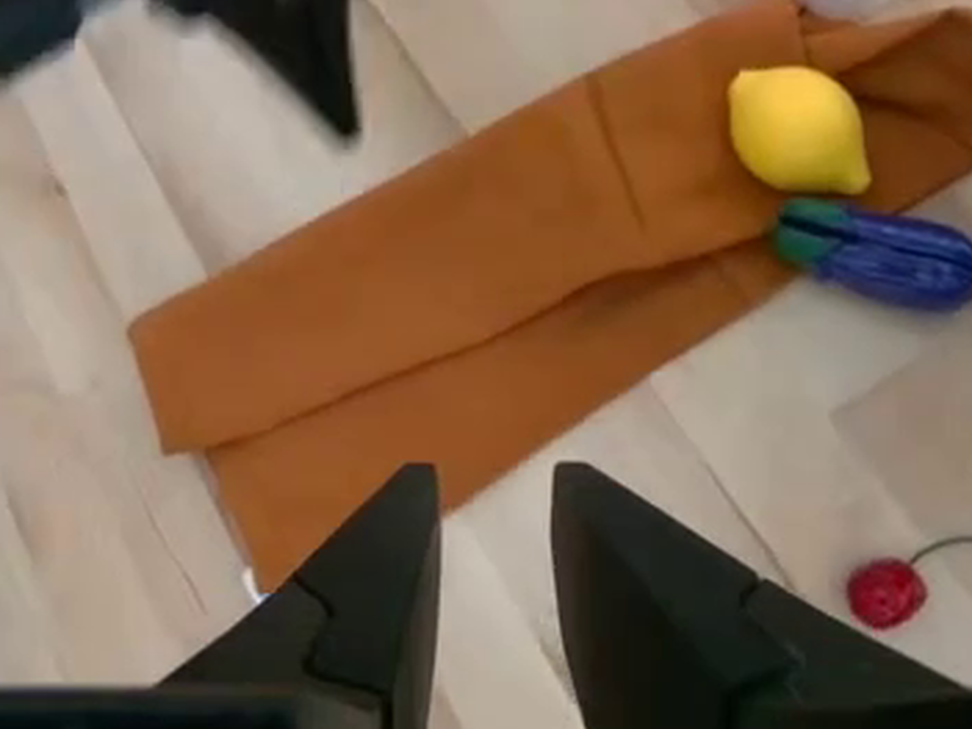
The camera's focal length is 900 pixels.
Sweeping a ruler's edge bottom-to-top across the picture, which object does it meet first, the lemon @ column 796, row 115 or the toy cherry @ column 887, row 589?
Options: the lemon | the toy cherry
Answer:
the toy cherry
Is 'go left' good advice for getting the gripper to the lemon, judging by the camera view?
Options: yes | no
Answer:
no
